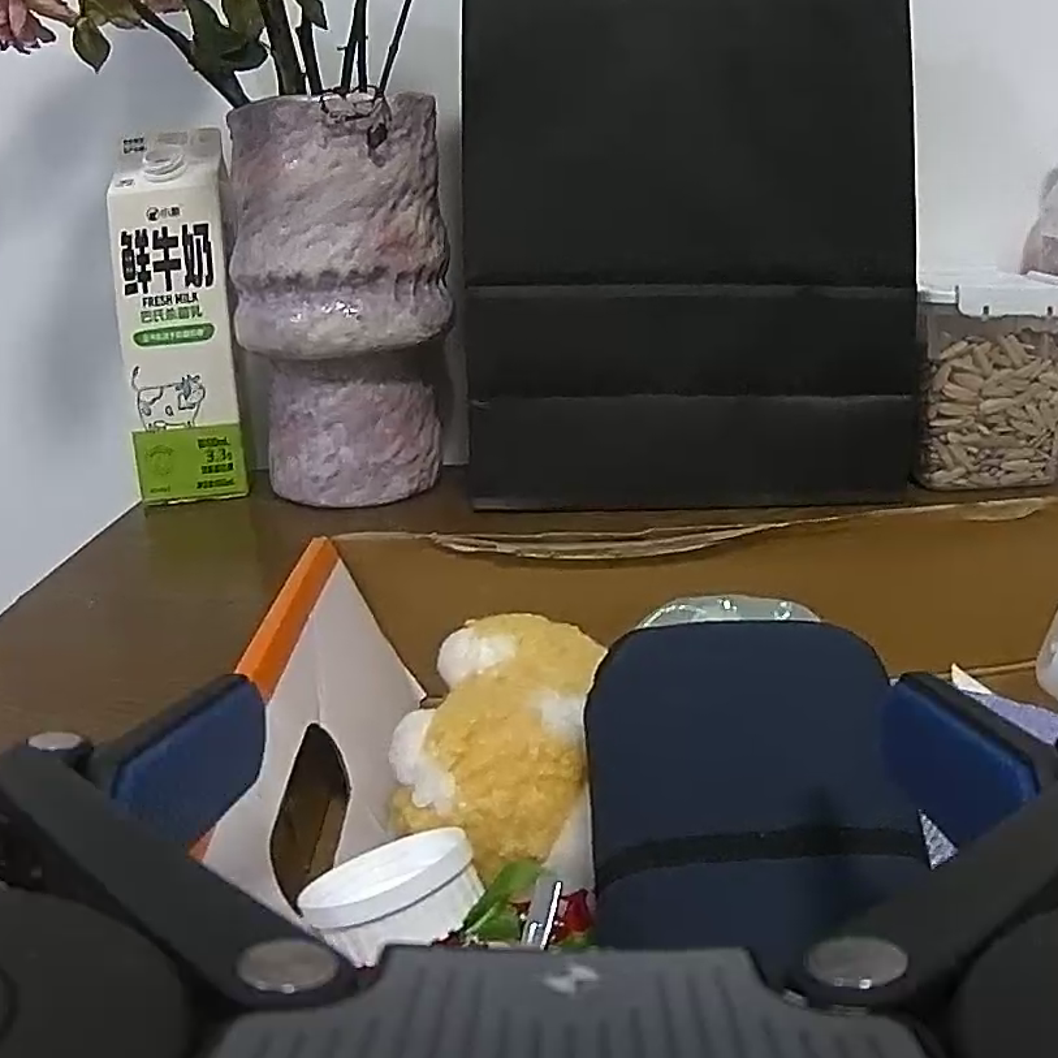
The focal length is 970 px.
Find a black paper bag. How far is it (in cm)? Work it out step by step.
Location: (687, 125)
Edges: (462, 159), (913, 153)
Span in the image = sqrt((913 - 462)**2 + (159 - 153)**2) = 451 px
True span ~ 24.9 cm
Depth = focal length * true span / span in the image = 970 * 24.9 / 451 = 53.6 cm
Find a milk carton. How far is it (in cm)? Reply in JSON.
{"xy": [160, 202], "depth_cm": 53.9}
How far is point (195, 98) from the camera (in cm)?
61.7
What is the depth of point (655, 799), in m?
0.186
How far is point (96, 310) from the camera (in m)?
0.659
